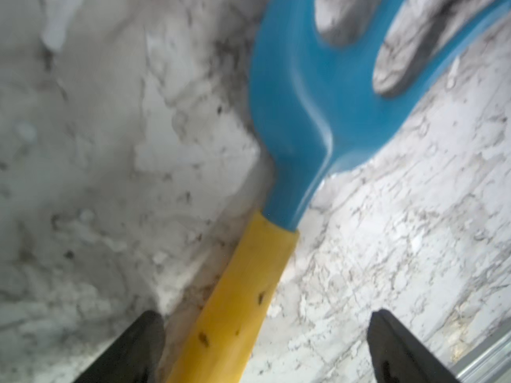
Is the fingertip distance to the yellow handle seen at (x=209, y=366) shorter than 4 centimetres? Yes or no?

yes

